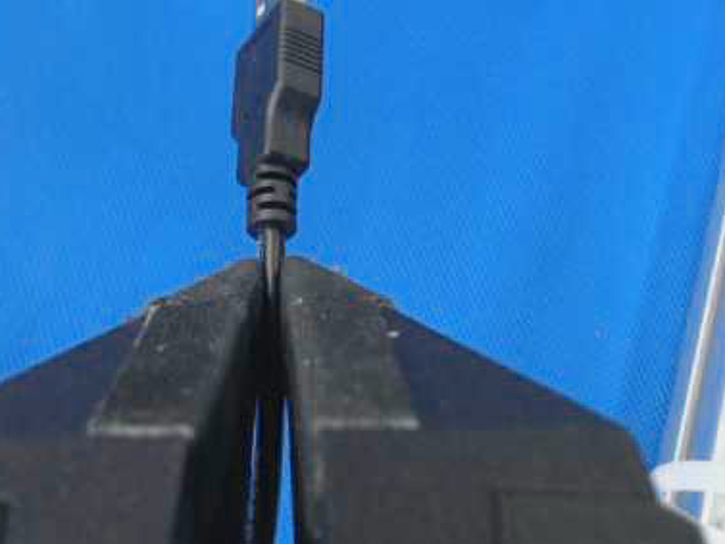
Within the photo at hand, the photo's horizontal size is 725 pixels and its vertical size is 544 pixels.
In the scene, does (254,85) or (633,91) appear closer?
(254,85)

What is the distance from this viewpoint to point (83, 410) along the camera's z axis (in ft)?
0.32

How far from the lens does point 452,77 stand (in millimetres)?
287

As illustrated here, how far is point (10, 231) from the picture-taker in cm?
26.1

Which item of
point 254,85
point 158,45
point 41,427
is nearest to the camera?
point 41,427

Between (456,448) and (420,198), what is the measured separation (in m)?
0.18

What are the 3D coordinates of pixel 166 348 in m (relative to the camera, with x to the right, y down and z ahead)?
(-0.018, 0.007, 0.115)

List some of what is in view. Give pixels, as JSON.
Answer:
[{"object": "wire", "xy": [277, 108]}]

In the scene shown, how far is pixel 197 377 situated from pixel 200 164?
167mm

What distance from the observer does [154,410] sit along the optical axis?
10.0cm

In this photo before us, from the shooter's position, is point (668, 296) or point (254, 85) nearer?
point (254, 85)

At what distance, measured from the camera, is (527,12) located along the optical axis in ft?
0.98

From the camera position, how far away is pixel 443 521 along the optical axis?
8.2 cm

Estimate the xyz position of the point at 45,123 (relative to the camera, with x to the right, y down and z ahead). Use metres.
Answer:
(-0.071, -0.033, 0.274)

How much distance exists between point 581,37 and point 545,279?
0.212 ft

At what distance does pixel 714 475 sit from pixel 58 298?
135 millimetres

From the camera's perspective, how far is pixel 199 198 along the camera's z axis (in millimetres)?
267

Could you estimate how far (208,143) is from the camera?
0.896 ft
